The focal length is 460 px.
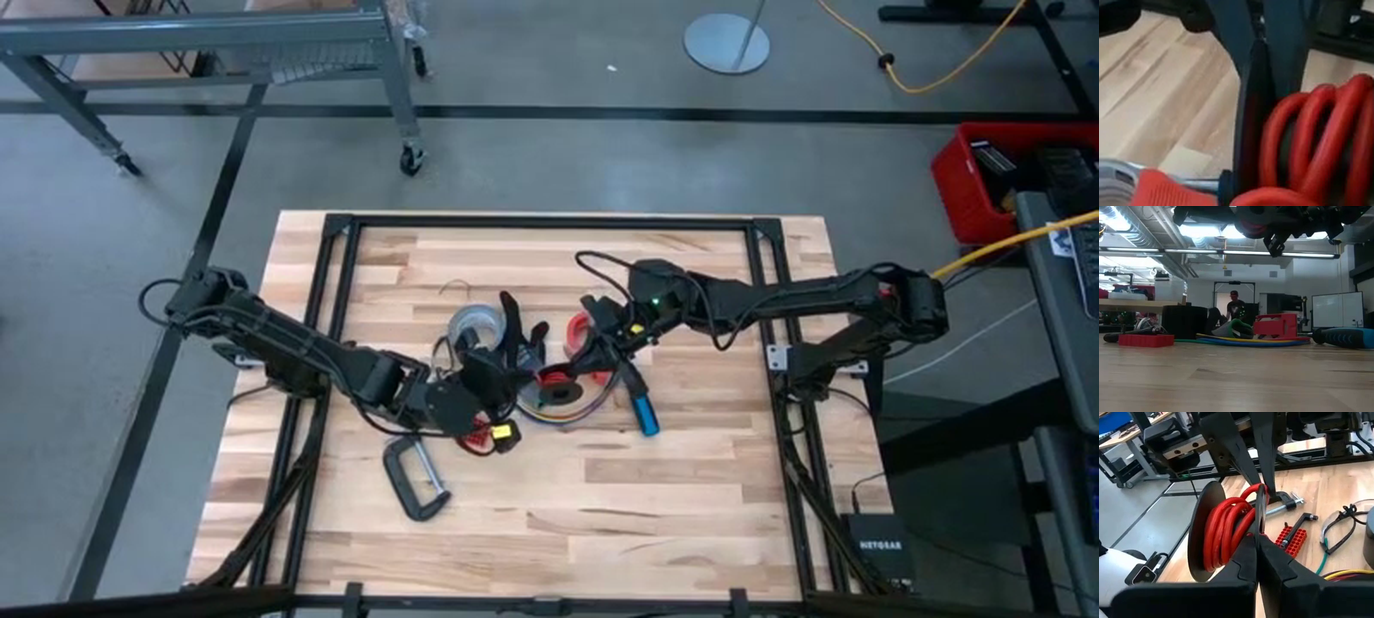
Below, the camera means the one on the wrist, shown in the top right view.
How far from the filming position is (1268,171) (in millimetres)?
119

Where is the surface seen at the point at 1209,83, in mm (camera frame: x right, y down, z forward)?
(-33, -22, 529)

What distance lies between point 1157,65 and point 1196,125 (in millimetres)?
120

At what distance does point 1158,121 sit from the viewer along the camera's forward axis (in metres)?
0.471

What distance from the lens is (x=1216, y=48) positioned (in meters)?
0.587

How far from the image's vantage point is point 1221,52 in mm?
581

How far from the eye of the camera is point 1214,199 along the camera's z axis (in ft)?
1.045

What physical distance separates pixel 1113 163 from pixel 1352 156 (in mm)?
268

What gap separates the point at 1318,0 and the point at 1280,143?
0.079 meters

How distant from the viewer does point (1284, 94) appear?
140 mm

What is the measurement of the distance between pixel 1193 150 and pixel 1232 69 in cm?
14.6

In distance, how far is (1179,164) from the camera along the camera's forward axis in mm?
425

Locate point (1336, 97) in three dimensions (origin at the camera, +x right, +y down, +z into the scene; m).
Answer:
(0.026, -0.001, 0.124)

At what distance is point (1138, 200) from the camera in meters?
0.311

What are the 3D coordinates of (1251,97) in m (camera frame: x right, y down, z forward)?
(0.004, -0.001, 0.125)

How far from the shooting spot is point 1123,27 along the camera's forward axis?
0.739ft

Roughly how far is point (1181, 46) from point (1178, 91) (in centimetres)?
9.4
